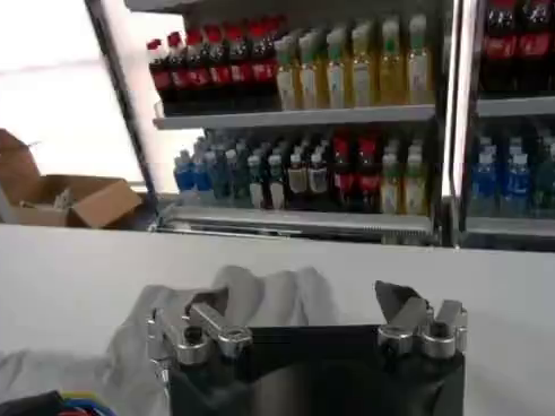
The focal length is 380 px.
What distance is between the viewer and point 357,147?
112.7 cm

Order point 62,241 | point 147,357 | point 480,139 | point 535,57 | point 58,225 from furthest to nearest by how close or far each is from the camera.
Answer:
point 58,225 → point 480,139 → point 535,57 → point 62,241 → point 147,357

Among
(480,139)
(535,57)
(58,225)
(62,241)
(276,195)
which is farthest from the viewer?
(58,225)

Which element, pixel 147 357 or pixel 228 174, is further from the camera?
pixel 228 174

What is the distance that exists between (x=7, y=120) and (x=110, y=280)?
2765 mm

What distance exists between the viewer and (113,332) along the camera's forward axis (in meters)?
0.294

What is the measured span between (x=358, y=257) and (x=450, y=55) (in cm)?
67.6

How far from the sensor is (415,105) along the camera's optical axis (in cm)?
96.6

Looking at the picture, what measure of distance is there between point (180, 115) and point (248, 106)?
0.234 metres

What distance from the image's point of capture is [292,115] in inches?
42.50

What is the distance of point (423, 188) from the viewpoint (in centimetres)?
105.8

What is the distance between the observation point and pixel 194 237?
0.401 m

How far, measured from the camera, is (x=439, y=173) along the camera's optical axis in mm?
981

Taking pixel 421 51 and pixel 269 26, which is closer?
pixel 421 51

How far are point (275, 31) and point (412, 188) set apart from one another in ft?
1.992

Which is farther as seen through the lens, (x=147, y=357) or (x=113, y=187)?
(x=113, y=187)

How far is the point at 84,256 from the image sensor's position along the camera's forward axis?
409mm

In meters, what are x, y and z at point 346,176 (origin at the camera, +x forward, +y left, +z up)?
(1.114, -0.207, 0.092)

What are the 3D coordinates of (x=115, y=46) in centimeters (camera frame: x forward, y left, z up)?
(195.1, 82.2, 81.9)

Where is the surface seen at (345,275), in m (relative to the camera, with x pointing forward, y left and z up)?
(0.309, -0.057, -0.056)

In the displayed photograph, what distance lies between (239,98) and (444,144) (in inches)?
24.36

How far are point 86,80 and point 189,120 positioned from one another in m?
1.289

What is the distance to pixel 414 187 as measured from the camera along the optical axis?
41.71 inches
